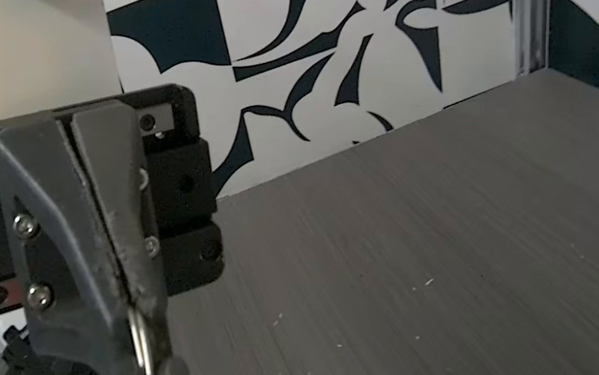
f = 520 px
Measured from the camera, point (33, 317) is 5.9 inches away.
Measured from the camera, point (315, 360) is 22.5 inches away.
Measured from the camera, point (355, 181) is 30.1 inches away.
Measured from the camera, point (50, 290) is 5.8 inches away.
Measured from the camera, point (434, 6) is 33.4 inches away.
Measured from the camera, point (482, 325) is 23.1 inches away.
